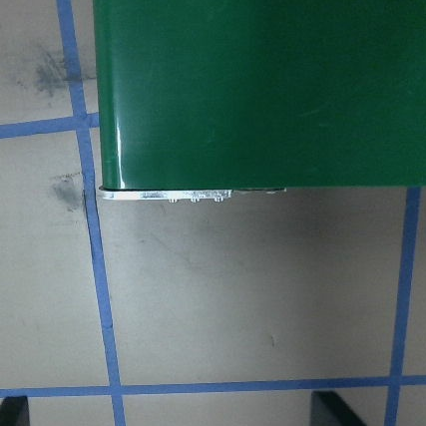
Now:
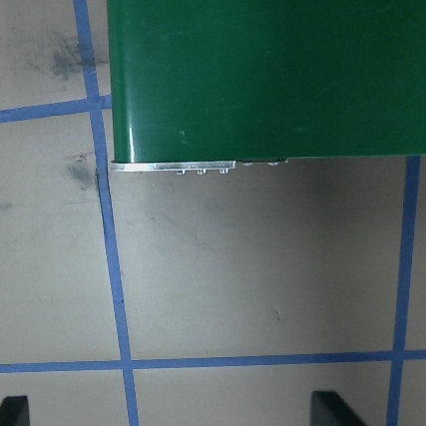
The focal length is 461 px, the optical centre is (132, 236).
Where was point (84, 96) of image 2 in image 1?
[70, 113]
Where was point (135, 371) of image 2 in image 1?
[124, 397]
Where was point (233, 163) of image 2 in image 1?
[229, 192]
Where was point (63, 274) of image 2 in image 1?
[49, 298]
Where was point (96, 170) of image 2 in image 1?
[83, 190]
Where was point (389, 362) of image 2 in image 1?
[386, 388]
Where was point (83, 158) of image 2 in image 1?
[69, 178]
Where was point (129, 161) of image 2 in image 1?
[117, 188]
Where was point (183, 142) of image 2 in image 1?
[175, 169]
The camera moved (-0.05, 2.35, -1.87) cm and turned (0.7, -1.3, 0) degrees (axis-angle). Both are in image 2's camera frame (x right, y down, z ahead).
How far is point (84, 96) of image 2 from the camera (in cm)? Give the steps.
Match in image 1: (70, 113)
Lens distortion: small
Corrected for the turn = (70, 113) rotated by (-0.7, 1.3, 0) degrees = (81, 119)
Shift in y = 119 - 96 = 23 px
Pixels from centre = 119 - 236 = -117 px
Depth = (focal length * move down - pixels from centre * move ahead) / shift = (461 * 2.35 - (-117) * (-1.87)) / 23 = (1083.35 - 218.79) / 23 = 864.56 / 23 = 37.6 cm
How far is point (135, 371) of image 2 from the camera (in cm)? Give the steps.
Match in image 1: (124, 397)
Lens distortion: small
Corrected for the turn = (124, 397) rotated by (-0.7, 1.3, 0) degrees = (134, 403)
Shift in y = 403 - 371 = 32 px
Pixels from centre = 403 - 236 = 167 px
Depth = (focal length * move down - pixels from centre * move ahead) / shift = (461 * 2.35 - 167 * (-1.87)) / 32 = (1083.35 - (-312.29)) / 32 = 1395.64 / 32 = 43.6 cm
